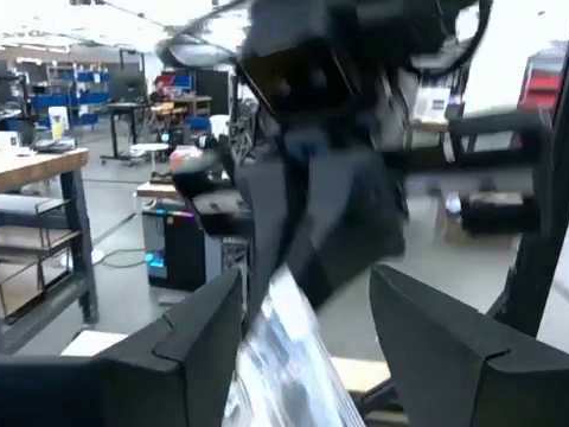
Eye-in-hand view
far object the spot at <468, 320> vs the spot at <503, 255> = The spot at <503, 255>
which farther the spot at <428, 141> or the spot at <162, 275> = The spot at <162, 275>
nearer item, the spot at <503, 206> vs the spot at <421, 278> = The spot at <503, 206>
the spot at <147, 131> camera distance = 18.1 feet
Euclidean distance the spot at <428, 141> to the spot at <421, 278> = 9.2 feet
